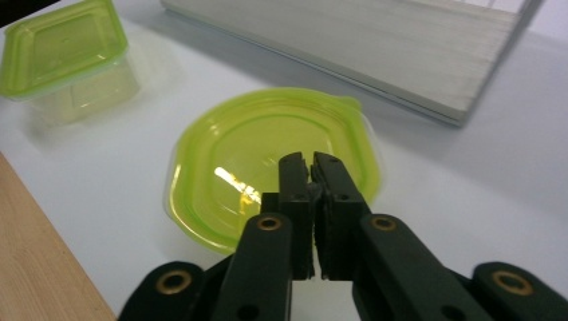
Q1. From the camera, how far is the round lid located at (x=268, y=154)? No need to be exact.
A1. about 18 cm

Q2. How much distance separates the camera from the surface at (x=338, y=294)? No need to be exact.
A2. about 16 cm

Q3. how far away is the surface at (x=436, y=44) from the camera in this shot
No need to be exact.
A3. about 26 cm

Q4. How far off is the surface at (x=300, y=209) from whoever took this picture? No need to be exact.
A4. about 8 cm

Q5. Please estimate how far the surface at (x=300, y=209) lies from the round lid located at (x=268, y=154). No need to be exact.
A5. about 11 cm

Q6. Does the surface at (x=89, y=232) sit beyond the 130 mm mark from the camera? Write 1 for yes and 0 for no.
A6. 1

